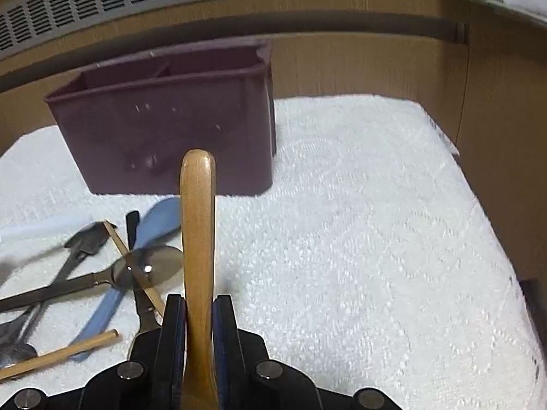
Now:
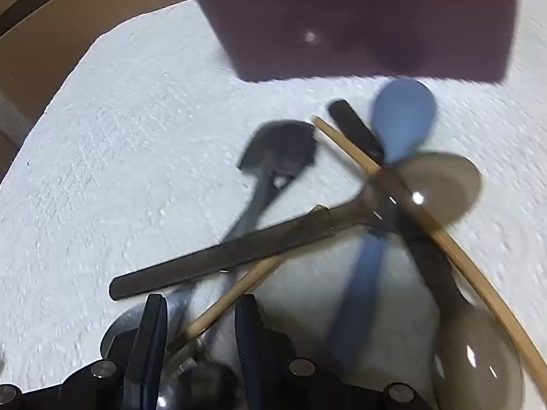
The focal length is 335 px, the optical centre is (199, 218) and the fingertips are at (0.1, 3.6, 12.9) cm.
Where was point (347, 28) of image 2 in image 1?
[157, 161]
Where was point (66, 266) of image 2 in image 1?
out of view
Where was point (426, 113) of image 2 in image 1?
[172, 220]
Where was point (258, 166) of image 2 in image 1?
[73, 247]
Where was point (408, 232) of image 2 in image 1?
[135, 288]
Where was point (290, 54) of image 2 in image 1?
[120, 177]
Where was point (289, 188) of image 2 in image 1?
[85, 260]
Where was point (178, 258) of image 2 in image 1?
[24, 292]
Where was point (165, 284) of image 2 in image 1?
[15, 306]
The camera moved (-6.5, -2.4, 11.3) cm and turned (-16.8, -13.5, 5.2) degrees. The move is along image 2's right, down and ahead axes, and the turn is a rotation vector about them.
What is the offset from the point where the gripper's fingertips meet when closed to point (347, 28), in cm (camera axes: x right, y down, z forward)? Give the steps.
Match in image 1: (157, 161)
Lens distortion: too large to triangulate
Depth: about 13.7 cm
Right of the camera: about 7.5 cm
Down from the camera: about -9.6 cm
From the fingertips = (right, down, depth) - fingertips = (7.5, -9.6, 13.7) - (0.1, 3.6, 12.9) = (7.4, -13.2, 0.8) cm
Would closing now pinch that exact spot? no
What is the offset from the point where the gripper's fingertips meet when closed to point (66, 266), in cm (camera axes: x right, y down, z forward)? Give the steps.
Match in image 1: out of view, so can't triangulate
Depth: about 18.0 cm
Right of the camera: about -7.6 cm
Down from the camera: about 2.8 cm
From the fingertips = (right, down, depth) - fingertips = (-7.6, 2.8, 18.0) - (0.1, 3.6, 12.9) = (-7.7, -0.8, 5.1) cm
Would closing now pinch that exact spot? no
